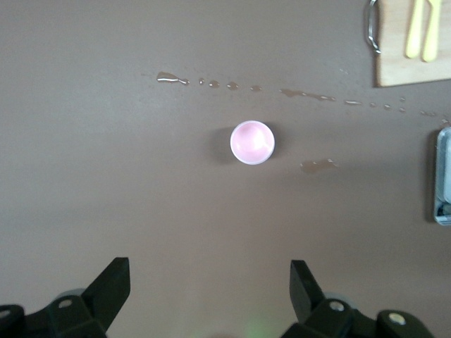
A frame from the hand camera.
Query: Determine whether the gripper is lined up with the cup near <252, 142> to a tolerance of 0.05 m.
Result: no
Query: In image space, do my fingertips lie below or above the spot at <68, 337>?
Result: above
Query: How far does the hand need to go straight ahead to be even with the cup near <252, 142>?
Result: 37.7 cm
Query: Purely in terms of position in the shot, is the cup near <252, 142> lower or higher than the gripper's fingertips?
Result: higher
